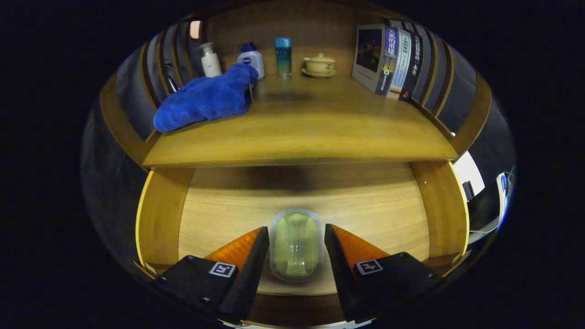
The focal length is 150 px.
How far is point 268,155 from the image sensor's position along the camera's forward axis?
15.7 cm

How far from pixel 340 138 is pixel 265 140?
89 millimetres

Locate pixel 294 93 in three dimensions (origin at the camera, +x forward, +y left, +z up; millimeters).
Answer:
(250, 5, 168)

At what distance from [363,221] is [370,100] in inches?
10.40

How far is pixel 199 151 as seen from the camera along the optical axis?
164mm

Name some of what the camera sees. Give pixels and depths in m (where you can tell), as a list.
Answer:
- saucer (319, 75): 0.293 m
- blue cap (248, 47)
- tall blue-green tumbler (283, 57)
- clear wrapper (296, 246)
- open drawer (228, 205): 0.249 m
- blue towel (205, 98): 0.151 m

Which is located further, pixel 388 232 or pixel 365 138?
pixel 388 232

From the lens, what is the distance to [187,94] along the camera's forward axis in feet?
0.529

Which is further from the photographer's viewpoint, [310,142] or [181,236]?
[181,236]

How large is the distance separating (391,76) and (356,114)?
0.569 feet

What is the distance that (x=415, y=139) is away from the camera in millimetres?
176

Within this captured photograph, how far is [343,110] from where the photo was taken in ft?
0.693

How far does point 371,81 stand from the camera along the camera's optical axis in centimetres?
25.5

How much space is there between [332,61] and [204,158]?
0.357 metres

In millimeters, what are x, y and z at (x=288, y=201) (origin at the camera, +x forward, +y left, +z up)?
(255, 15, -61)

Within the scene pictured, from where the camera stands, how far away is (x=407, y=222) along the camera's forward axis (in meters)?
0.213

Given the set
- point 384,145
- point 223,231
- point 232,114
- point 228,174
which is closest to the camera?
point 384,145

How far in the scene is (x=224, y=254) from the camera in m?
0.085
